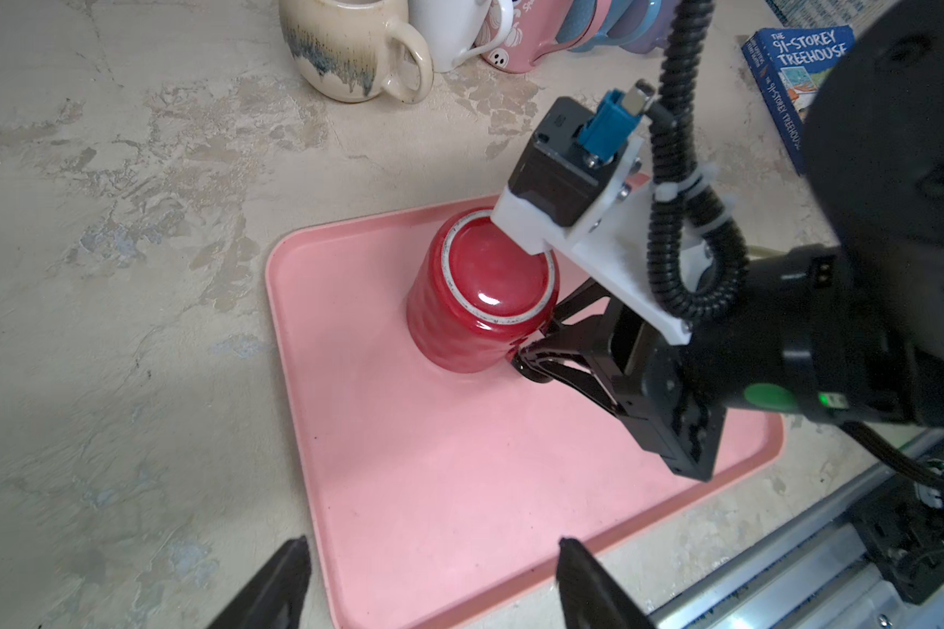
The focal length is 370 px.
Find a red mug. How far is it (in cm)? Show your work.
Position in the image: (474, 294)
Edges: (425, 257), (529, 336)
Size in pixels = sqrt((529 - 425)^2 + (336 - 257)^2) = 131 px
Physical size: about 7.3 cm
Depth = focal length * physical size / size in pixels = 370 * 7.3 / 131 = 20.6 cm
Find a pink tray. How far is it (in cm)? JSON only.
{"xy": [442, 479], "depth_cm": 25.4}
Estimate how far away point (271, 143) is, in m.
0.313
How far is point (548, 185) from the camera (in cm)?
13.5
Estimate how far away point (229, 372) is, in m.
0.253
